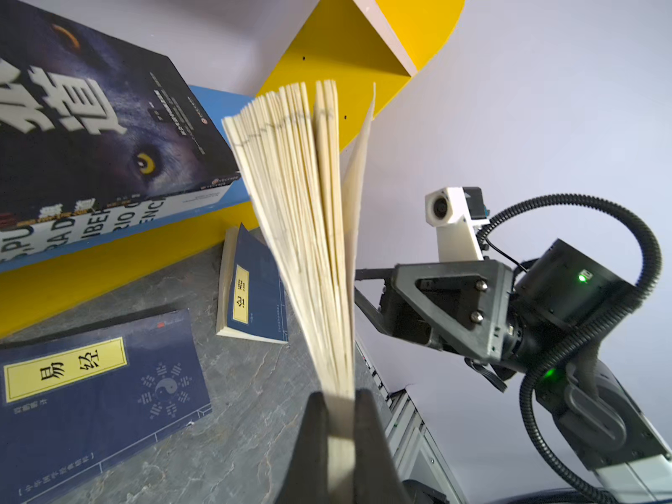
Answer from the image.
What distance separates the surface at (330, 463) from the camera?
2.9in
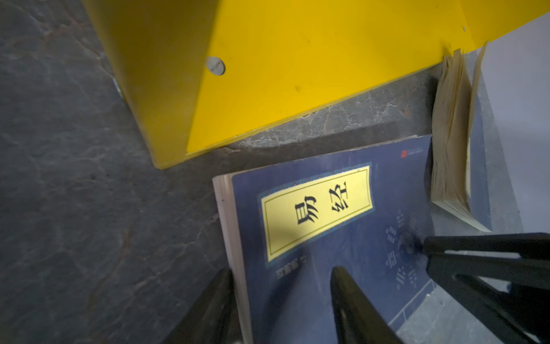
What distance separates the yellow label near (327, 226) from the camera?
4.7in
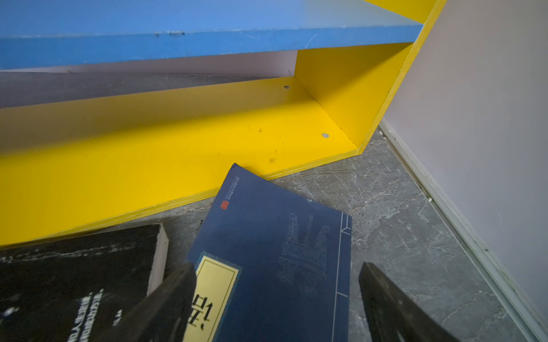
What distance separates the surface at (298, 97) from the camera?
12.6in
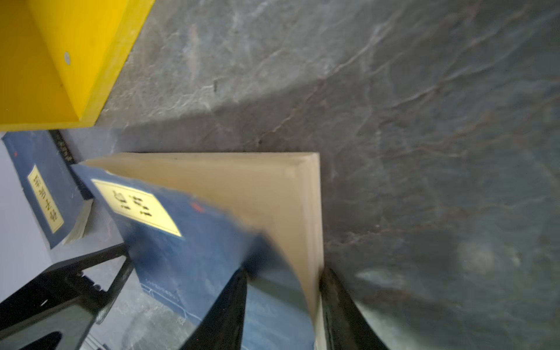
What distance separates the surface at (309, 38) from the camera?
3.0in
